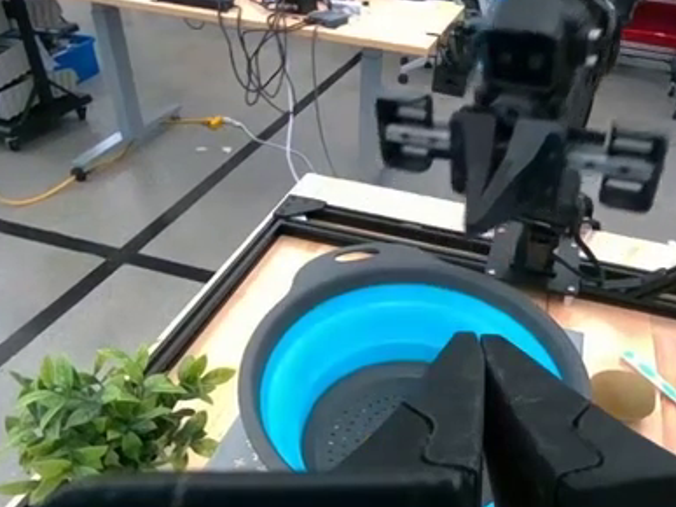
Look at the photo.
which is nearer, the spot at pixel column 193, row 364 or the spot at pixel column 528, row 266 the spot at pixel column 193, row 364
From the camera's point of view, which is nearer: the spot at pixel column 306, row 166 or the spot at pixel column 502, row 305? the spot at pixel column 502, row 305
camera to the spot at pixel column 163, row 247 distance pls 91.3 inches
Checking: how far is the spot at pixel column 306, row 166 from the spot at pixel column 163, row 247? 32.4 inches
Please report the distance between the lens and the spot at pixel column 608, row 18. 14.6 inches
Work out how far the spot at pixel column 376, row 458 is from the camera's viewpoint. 2.4 inches
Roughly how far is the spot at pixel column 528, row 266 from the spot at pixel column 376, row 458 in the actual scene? 28.2 inches
